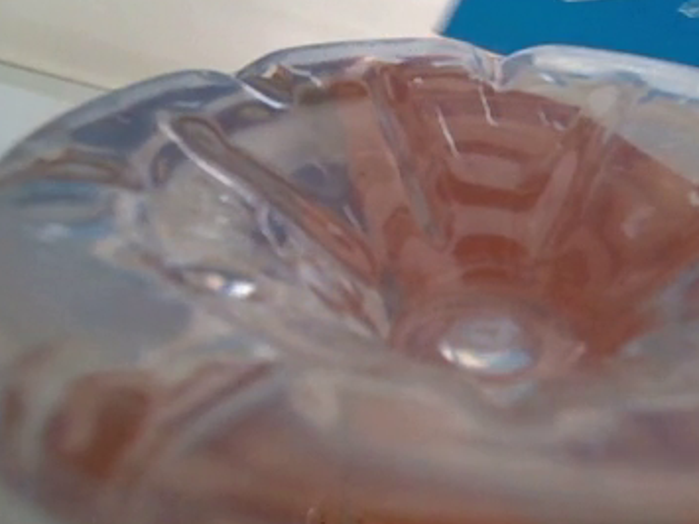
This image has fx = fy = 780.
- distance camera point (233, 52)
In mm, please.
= 541
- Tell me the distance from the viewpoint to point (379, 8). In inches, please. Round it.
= 20
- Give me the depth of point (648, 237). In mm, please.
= 176
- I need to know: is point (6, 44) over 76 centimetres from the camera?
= no
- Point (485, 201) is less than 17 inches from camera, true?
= yes
